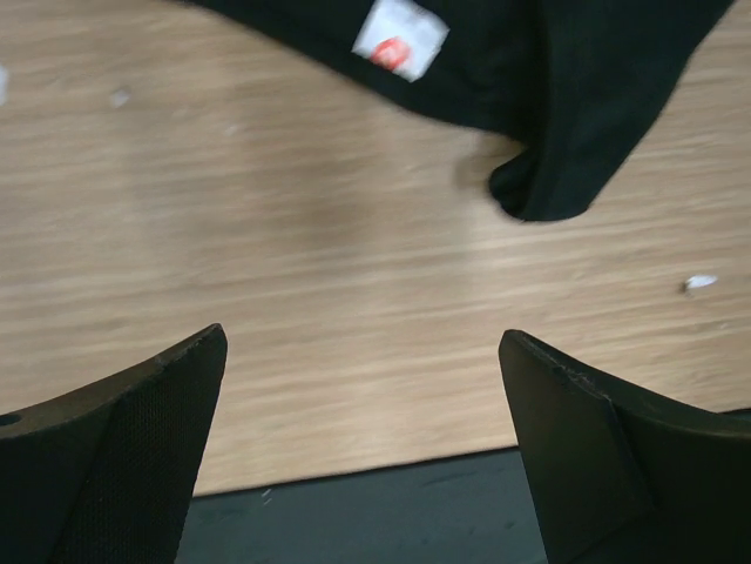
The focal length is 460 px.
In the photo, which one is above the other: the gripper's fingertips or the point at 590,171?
the point at 590,171
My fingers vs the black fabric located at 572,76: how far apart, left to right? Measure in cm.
8.1 cm to the right
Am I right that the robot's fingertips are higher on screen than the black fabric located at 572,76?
no
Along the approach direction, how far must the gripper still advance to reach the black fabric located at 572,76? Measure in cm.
9.5 cm
